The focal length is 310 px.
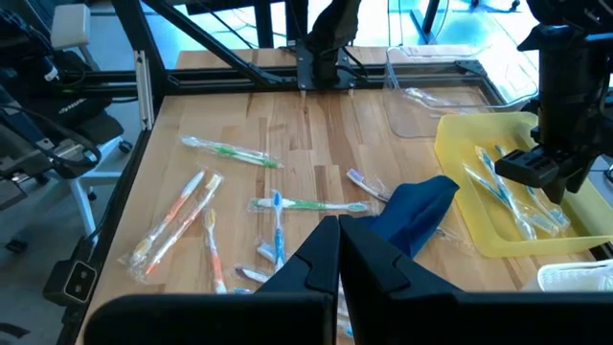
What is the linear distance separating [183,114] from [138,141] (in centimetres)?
10.2

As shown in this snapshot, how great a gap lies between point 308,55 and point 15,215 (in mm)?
1595

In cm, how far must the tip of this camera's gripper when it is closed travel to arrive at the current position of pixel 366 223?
38.3

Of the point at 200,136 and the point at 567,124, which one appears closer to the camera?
the point at 567,124

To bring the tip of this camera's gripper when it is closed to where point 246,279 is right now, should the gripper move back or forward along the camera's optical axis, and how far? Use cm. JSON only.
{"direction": "forward", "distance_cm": 31.9}

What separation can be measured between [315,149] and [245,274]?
0.862 feet

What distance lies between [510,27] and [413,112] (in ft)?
9.192

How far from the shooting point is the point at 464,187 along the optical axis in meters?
0.493

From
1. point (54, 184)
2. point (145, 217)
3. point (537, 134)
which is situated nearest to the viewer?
point (537, 134)

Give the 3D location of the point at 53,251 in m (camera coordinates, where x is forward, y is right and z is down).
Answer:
(1.314, -1.112, 0.339)

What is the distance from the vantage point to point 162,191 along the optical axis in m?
0.519

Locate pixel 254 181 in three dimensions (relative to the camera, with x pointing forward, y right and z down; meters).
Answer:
(0.536, -0.101, 0.016)

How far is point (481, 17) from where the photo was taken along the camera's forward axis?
281.7 cm

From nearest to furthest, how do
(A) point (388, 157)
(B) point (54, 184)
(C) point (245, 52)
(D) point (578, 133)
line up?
(D) point (578, 133) < (A) point (388, 157) < (C) point (245, 52) < (B) point (54, 184)

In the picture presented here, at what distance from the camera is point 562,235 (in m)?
0.479

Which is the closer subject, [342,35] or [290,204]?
[290,204]

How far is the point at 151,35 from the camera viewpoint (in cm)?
59.0

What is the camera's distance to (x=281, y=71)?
0.724 meters

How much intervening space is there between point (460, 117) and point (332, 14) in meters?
0.301

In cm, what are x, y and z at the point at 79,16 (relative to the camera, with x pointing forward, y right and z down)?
(98.7, -75.2, -49.9)

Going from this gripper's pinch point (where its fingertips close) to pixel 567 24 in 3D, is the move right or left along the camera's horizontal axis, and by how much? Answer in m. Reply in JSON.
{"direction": "right", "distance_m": 0.234}

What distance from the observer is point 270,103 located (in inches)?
26.34

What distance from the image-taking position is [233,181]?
21.07 inches

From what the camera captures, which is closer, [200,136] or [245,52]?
[200,136]

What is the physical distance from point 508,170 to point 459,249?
0.160 m

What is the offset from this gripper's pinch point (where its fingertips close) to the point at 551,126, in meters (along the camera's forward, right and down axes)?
(0.245, 0.263, -0.071)

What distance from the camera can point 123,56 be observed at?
2.285m
